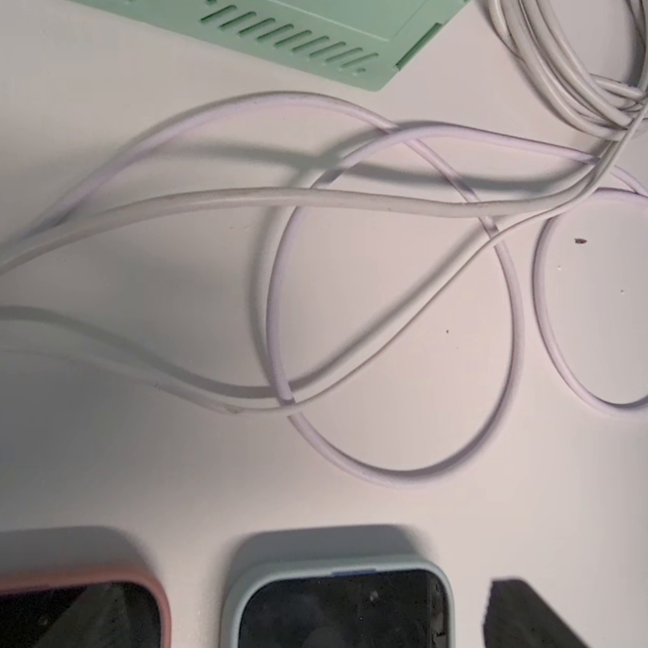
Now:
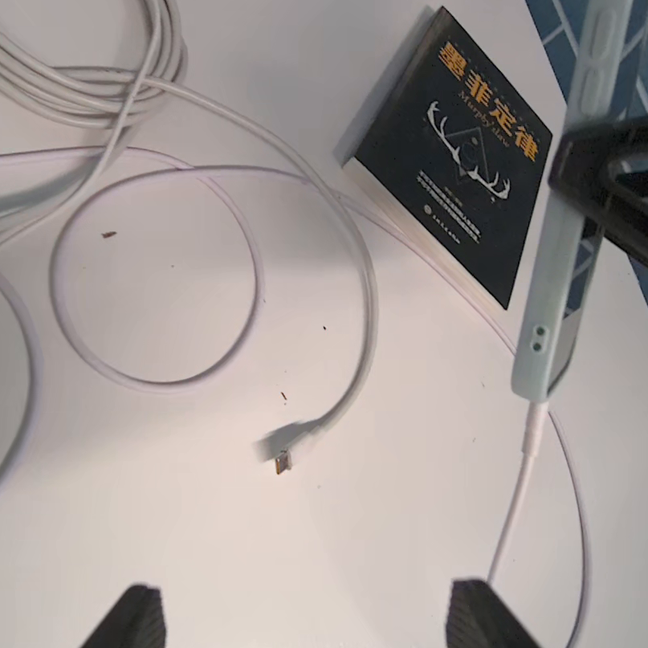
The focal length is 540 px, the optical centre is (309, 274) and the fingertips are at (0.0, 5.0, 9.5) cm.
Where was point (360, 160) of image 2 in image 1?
out of view
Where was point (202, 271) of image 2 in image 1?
[643, 304]
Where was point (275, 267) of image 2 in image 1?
out of view
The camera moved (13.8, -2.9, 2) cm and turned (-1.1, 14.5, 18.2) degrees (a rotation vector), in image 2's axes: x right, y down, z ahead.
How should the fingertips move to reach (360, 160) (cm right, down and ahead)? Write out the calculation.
Match in image 1: out of view, so can't triangulate
Estimated depth ~ 33.3 cm
Right of the camera ~ 3.2 cm
Down from the camera ~ -6.6 cm
From the fingertips = (right, down, depth) - fingertips = (3.2, -6.6, 33.3) - (0.0, 5.0, 9.5) = (3.2, -11.6, 23.8) cm
If I closed now, would that point be between the fingertips? no
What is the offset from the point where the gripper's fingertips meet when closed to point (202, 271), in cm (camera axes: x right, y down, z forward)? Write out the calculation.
Match in image 1: (643, 304)
Lens distortion: small
With the camera's turn undone = (643, 304) rotated by (1.1, -14.5, -18.2) degrees = (471, 217)
Parallax in x = 471 - 202 = 269 px
Pixels from centre = 471 - 309 = 162 px
Depth = (focal length * move right - pixels from centre * move ahead) / parallax = (540 * 13.8 - 162 * 2) / 269 = (7452 - 324) / 269 = 7128 / 269 = 26.5 cm
Right of the camera = (x - centre x) * depth / focal length = (202 - 309) * 26.5 / 540 = -5.3 cm
Down from the camera = (y - centre y) * depth / focal length = (271 - 274) * 26.5 / 540 = -0.1 cm
From the fingertips = (right, down, depth) - fingertips = (-5.3, -0.1, 26.5) - (0.0, 5.0, 9.5) = (-5.3, -5.1, 17.0) cm
If I closed now, would that point be between the fingertips? no
